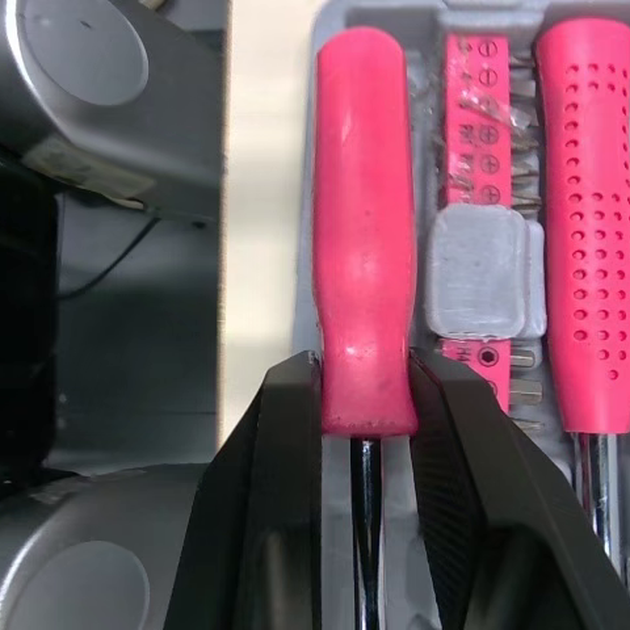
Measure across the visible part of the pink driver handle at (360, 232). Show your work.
Real size ≈ 1.9 cm
Edges: (312, 233), (413, 232)
Apparent size = sqrt((413 - 312)^2 + (233 - 232)^2) = 101 px
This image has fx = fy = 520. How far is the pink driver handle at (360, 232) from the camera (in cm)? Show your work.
Depth = focal length * real size / apparent size = 520 * 1.9 / 101 = 9.8 cm
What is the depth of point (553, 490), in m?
0.062
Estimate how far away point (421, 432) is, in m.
0.085
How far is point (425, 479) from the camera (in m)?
0.082
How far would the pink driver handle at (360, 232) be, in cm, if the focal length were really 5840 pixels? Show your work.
Depth = focal length * real size / apparent size = 5840 * 1.9 / 101 = 109.9 cm
